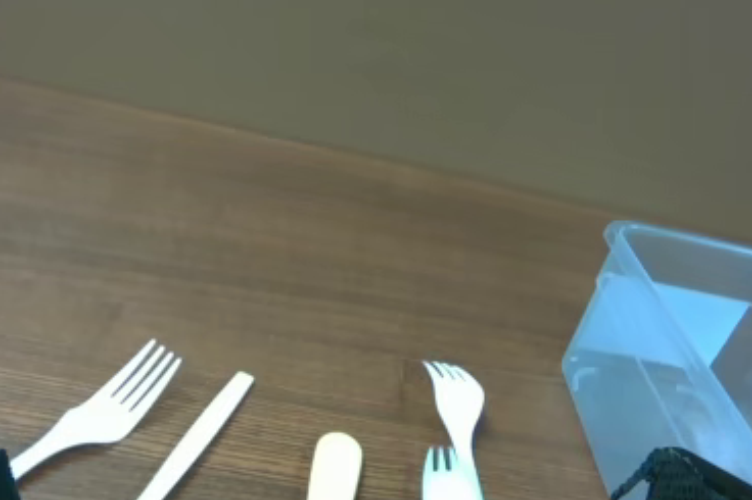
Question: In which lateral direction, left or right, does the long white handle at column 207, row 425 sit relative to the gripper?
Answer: To reach the long white handle at column 207, row 425, the hand has to go left.

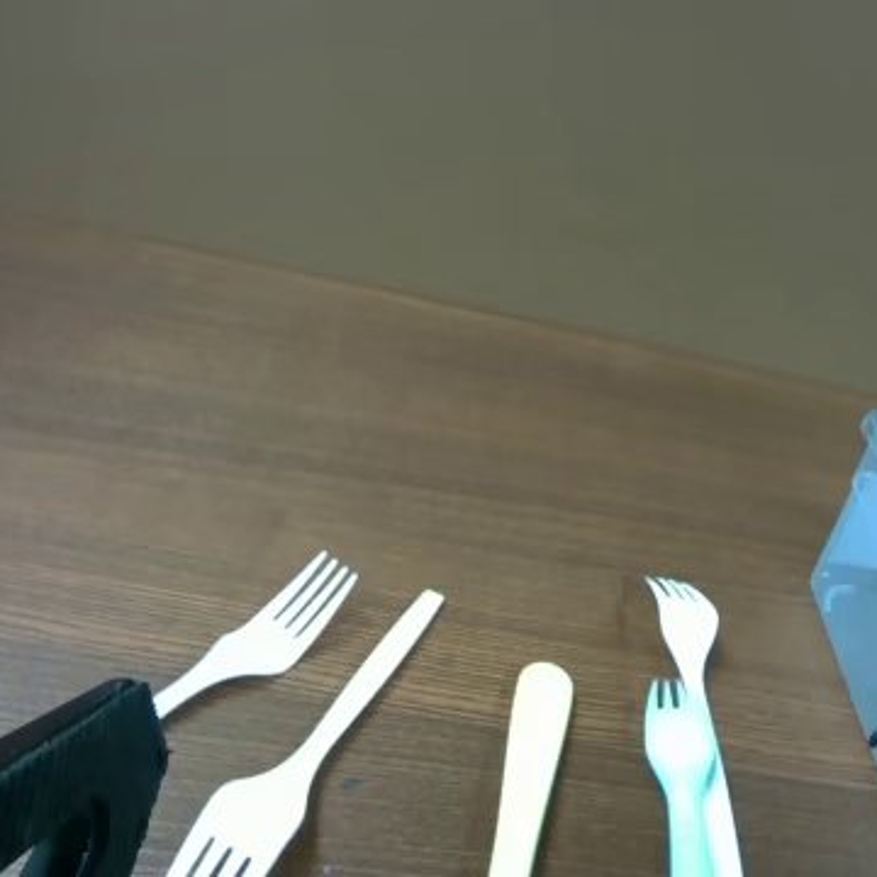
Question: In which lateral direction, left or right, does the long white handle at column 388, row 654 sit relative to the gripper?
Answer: To reach the long white handle at column 388, row 654, the hand has to go left.

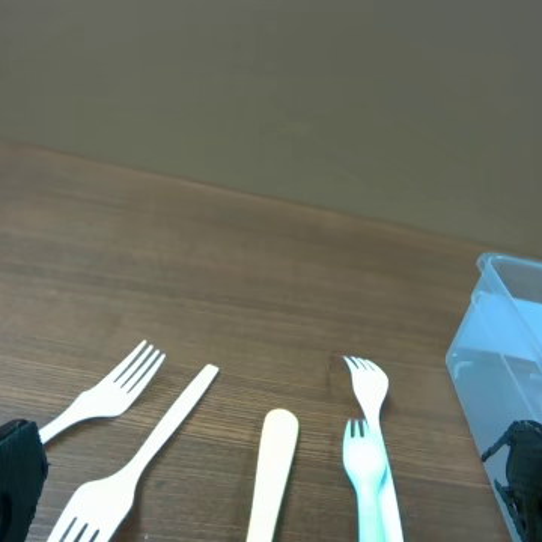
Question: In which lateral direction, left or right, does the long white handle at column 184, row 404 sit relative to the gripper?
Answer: To reach the long white handle at column 184, row 404, the hand has to go left.

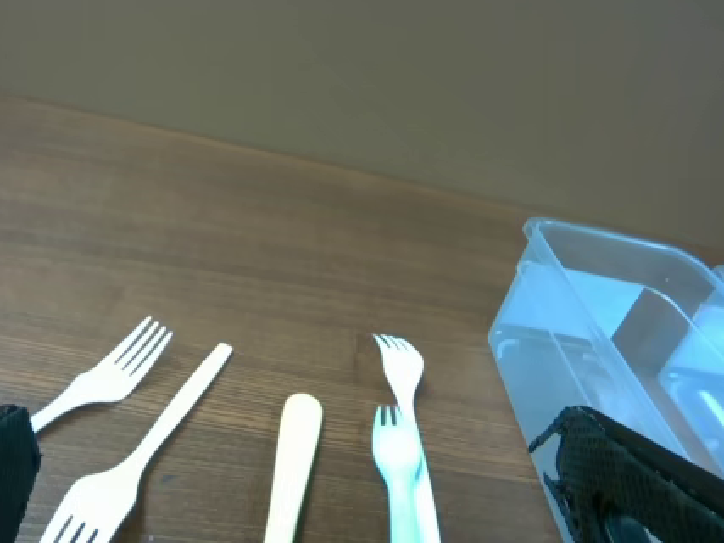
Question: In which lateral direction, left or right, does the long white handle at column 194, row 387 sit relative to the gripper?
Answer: To reach the long white handle at column 194, row 387, the hand has to go left.

